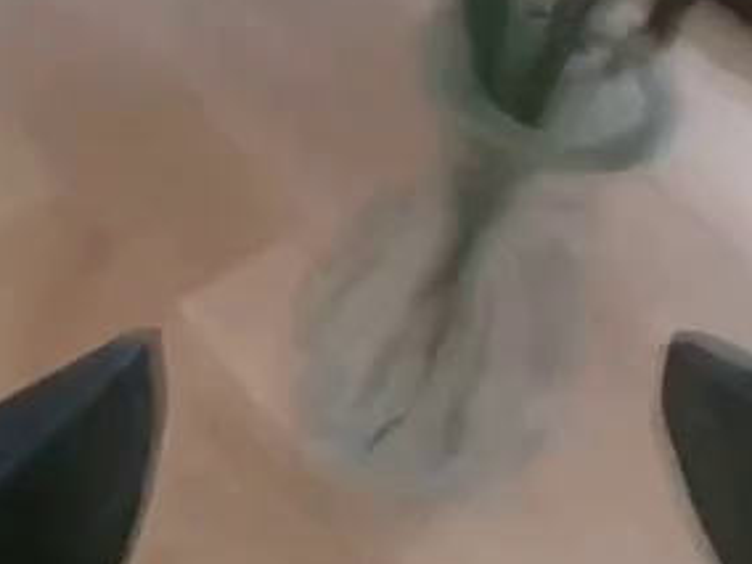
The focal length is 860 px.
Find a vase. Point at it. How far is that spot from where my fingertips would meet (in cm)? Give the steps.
Where the fingertips would meet: at (412, 392), depth ≈ 10.9 cm
Vase: at (485, 340), depth ≈ 23.4 cm
Ahead = object depth − fingertip depth = 23.4 − 10.9 = 12.5 cm
Right of the fingertips ≈ 3.2 cm
Down from the fingertips ≈ 0.7 cm
Straight-line distance = √(ahead² + right² + down²) = √(12.5² + 3.2² + 0.7²) = 12.9 cm
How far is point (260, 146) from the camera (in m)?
0.261
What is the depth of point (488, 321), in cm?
23.8
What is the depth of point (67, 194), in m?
0.240
